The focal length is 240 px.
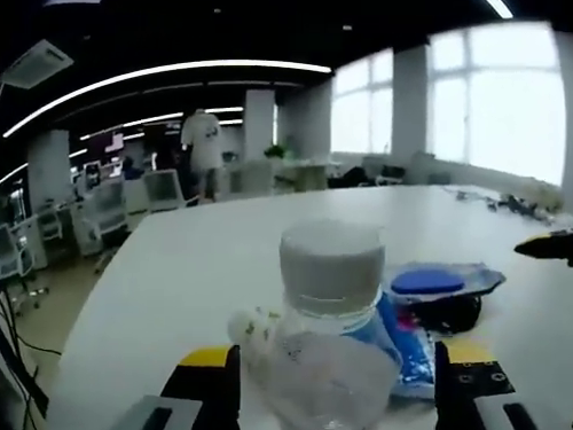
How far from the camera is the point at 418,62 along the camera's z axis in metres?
2.422

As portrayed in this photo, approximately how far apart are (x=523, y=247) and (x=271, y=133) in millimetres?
5898

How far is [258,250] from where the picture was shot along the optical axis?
1.693ft

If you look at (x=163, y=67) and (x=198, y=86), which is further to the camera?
(x=198, y=86)

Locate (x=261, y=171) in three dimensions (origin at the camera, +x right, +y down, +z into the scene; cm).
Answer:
(-24.0, -41.3, 229.4)

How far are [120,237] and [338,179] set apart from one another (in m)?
2.588

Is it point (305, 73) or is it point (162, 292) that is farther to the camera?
point (305, 73)

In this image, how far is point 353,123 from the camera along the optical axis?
3967mm

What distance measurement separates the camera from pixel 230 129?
563.4 centimetres

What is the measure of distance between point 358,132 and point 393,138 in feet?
2.889

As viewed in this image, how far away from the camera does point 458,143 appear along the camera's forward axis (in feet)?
7.034

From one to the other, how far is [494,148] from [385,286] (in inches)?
98.19

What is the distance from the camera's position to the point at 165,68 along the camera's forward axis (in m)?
3.014

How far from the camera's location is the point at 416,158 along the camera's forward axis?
2139 millimetres

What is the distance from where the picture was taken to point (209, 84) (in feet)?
14.953

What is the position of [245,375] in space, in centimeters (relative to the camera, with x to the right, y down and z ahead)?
(-4.8, 15.7, 20.5)

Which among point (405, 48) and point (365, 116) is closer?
point (405, 48)

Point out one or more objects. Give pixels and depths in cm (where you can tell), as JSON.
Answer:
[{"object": "blue packet", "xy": [410, 354], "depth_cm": 19.4}, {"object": "clear plastic bottle", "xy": [329, 354]}, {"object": "white worktop", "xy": [226, 259], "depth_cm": 47.9}, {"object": "small whitish cup", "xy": [248, 327], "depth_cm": 20.8}, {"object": "clear pouch", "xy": [442, 282]}]
